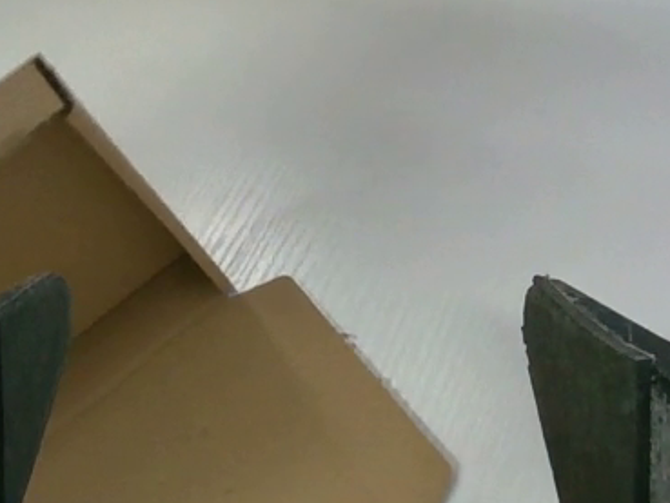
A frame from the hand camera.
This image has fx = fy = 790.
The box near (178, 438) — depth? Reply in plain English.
Maybe 316 mm.
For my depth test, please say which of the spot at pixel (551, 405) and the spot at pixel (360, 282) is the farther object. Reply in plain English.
Farther: the spot at pixel (360, 282)
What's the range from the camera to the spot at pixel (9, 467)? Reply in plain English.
It's roughly 123 mm from the lens.
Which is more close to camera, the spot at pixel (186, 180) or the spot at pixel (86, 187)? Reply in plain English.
It's the spot at pixel (86, 187).
